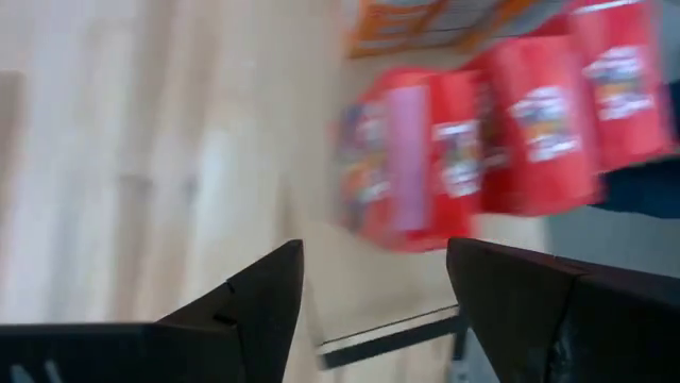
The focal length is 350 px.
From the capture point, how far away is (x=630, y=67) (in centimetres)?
14.2

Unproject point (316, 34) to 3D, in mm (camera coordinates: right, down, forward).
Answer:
(-20, -121, 259)

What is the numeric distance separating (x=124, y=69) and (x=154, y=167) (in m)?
0.108

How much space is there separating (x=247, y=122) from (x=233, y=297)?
34.3 cm

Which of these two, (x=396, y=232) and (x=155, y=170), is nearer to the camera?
(x=396, y=232)

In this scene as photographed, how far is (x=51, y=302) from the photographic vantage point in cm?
34.5

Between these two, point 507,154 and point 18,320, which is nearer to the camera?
point 507,154

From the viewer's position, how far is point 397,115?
140 mm

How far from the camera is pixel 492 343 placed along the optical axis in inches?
3.20

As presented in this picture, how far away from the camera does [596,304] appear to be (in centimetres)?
5.3

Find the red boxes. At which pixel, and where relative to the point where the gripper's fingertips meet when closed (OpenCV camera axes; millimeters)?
(426, 160), offset (24, -33, 30)

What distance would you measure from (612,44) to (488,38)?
0.105 metres

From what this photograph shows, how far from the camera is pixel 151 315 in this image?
36.4 cm

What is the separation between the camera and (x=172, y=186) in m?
0.368

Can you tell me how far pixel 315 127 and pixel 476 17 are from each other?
12.4 cm

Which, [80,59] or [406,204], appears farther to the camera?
[80,59]

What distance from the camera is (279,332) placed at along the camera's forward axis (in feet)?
0.267

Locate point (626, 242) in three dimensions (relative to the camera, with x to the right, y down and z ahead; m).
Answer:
(1.102, 0.185, 1.321)
